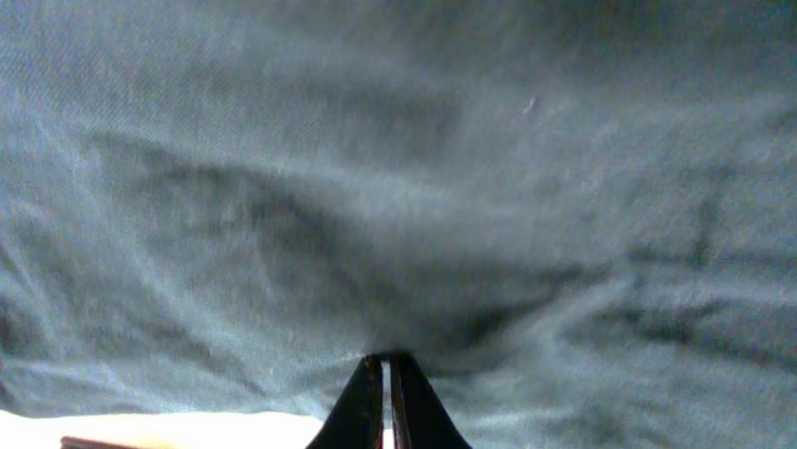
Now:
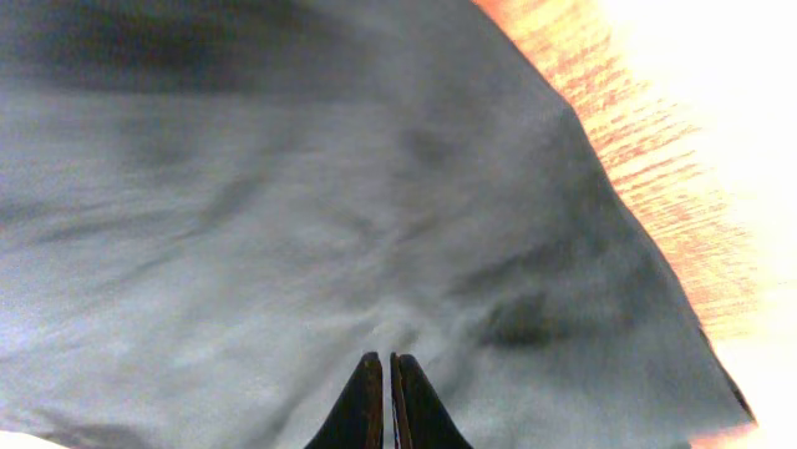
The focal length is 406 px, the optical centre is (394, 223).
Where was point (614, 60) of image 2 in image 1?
out of view
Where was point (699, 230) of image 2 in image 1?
out of view
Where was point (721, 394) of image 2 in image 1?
out of view
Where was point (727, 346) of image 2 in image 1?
out of view
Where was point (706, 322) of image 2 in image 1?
out of view
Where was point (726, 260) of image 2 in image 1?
out of view
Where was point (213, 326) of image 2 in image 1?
out of view
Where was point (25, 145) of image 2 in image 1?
out of view
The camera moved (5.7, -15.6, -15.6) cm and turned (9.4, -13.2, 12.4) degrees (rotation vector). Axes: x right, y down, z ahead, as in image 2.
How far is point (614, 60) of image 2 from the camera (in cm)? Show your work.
Match in image 1: out of view, so can't triangulate
Depth ~ 7.4 cm
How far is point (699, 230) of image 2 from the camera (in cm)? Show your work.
Match in image 1: out of view, so can't triangulate
Depth ~ 8.7 cm
